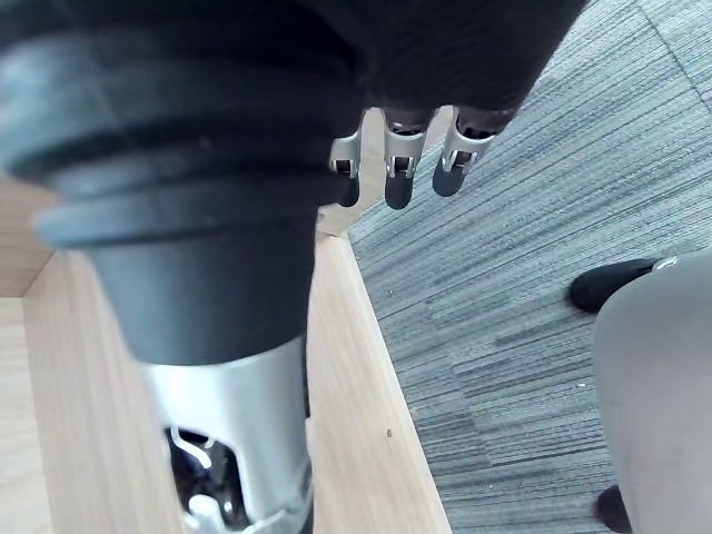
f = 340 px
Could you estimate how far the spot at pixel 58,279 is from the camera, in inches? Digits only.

19.0

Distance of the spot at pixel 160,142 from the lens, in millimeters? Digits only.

44

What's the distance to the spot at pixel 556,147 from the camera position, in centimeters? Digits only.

54.9

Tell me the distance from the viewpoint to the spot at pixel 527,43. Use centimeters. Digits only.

6.0

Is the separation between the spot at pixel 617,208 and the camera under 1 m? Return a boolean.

true

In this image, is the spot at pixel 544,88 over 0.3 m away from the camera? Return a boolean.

true

